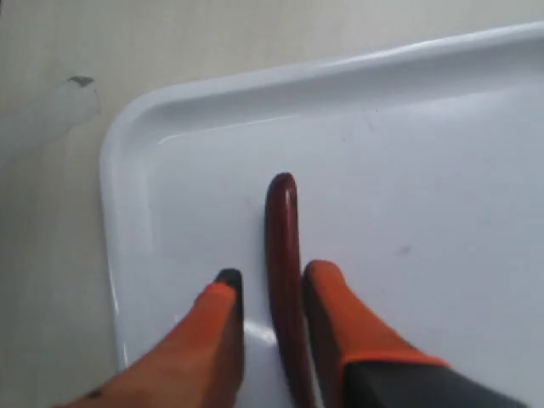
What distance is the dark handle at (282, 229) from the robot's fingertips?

0.031 m

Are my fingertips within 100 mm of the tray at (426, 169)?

Yep

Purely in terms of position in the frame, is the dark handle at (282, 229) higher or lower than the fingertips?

Higher

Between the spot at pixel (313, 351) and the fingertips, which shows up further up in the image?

The fingertips

